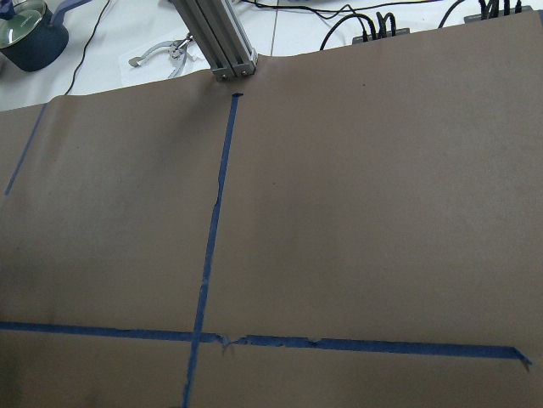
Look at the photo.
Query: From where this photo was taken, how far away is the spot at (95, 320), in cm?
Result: Approximately 48.2cm.
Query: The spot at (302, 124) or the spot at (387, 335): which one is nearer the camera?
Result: The spot at (387, 335).
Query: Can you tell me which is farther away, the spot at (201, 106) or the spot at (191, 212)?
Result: The spot at (201, 106).
